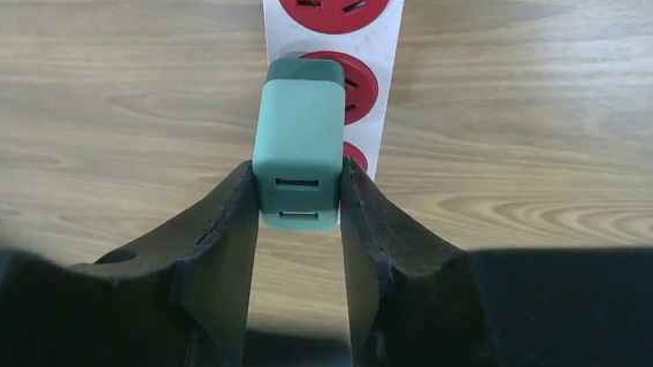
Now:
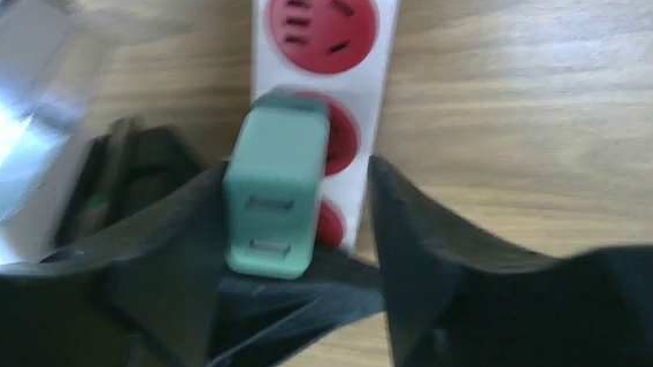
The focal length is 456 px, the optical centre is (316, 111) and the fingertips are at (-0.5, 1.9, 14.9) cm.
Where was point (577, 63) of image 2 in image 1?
[600, 56]
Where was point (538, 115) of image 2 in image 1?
[570, 92]
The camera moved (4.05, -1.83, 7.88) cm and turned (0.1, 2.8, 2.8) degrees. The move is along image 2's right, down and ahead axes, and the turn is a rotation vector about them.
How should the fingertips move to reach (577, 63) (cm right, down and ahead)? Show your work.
Match in image 1: (600, 56)
Lens distortion: small, but the shift is too small to rely on once the turn is undone
Depth by eye ≈ 16.3 cm
Right of the camera ≈ 9.5 cm
Down from the camera ≈ -1.7 cm
Offset = (right, down, depth) − fingertips = (9.5, -1.7, 16.3) − (-0.5, 1.9, 14.9) = (10.0, -3.6, 1.4) cm
Would closing now pinch that exact spot? no
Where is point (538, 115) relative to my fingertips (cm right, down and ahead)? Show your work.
Match in image 1: (570, 92)
Lens distortion: small
Corrected for the turn = (570, 92) rotated by (-0.1, -2.8, -2.8) degrees = (540, 82)
Disparity in y = 82 − 115 = -33 px
Pixels from centre = 82 − 111 = -29 px
Depth = (focal length × move down − pixels from centre × move ahead) / disparity = (456 × (-1.83) − (-29) × 7.88) / (-33) = (-834.48 − (-228.52)) / (-33) = -605.96 / (-33) = 18.4 cm
Right of the camera = (x − centre x) × depth / focal length = (538 − 316) × 18.4 / 456 = 9.0 cm
Down from the camera = (y − centre y) × depth / focal length = (115 − 111) × 18.4 / 456 = 0.2 cm
Offset = (right, down, depth) − fingertips = (9.0, 0.2, 18.4) − (-0.5, 1.9, 14.9) = (9.5, -1.7, 3.5) cm
Would closing now pinch that exact spot? no
